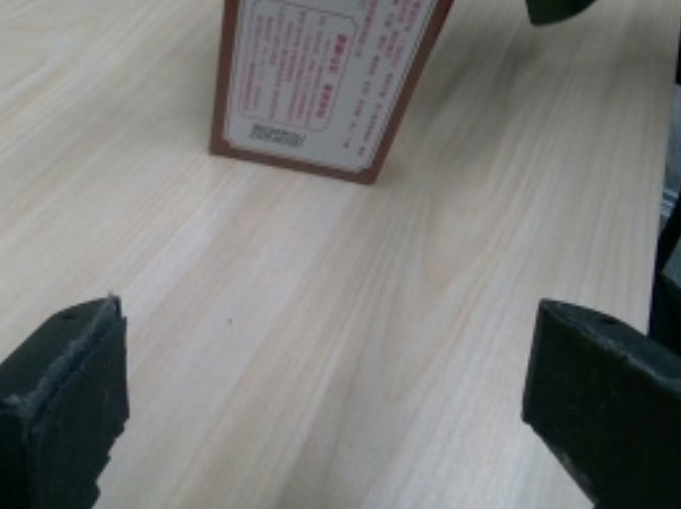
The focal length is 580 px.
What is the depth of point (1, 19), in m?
0.22
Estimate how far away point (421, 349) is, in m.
0.17
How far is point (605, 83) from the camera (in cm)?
26.0
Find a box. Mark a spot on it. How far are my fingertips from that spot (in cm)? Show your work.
Where the fingertips would meet: pixel (326, 336), depth ≈ 11.4 cm
Box: pixel (325, 48), depth ≈ 16.2 cm
Ahead = object depth - fingertip depth = 16.2 - 11.4 = 4.8 cm
Right of the fingertips ≈ 0.4 cm
Down from the fingertips ≈ -7.8 cm
Straight-line distance = sqrt(ahead^2 + right^2 + down^2) = sqrt(4.8^2 + 0.4^2 + (-7.8)^2) = 9.2 cm
